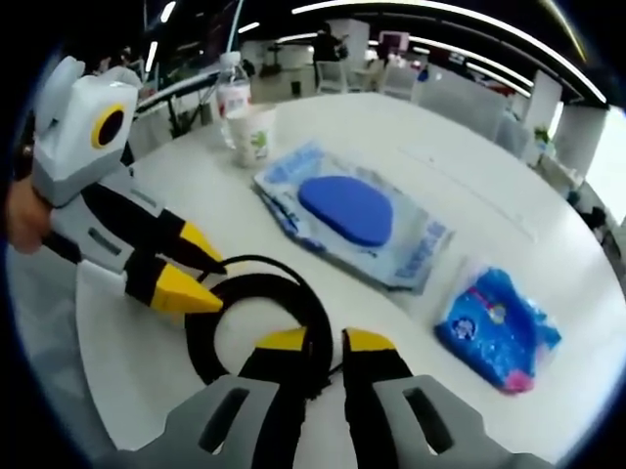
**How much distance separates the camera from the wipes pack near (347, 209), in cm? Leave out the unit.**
20.3

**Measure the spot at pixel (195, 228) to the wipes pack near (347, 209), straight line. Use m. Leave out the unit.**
0.141

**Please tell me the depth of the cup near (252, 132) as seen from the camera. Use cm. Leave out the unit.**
22.8

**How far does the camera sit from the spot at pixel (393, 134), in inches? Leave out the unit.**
15.5

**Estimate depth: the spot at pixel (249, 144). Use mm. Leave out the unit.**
241

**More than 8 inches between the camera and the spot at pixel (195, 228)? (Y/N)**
N.

